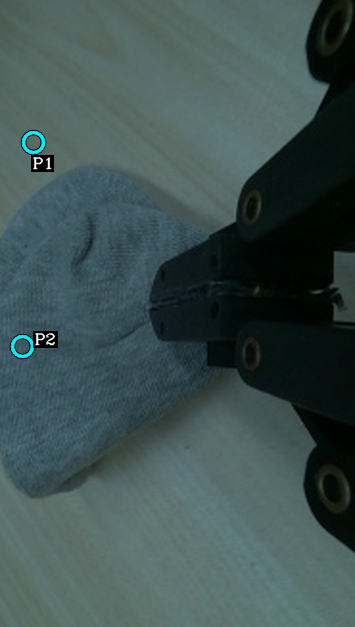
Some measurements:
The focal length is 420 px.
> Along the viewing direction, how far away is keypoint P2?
approx. 101 millimetres
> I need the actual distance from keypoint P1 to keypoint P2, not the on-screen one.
approx. 88 millimetres
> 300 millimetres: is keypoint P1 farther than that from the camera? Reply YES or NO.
NO
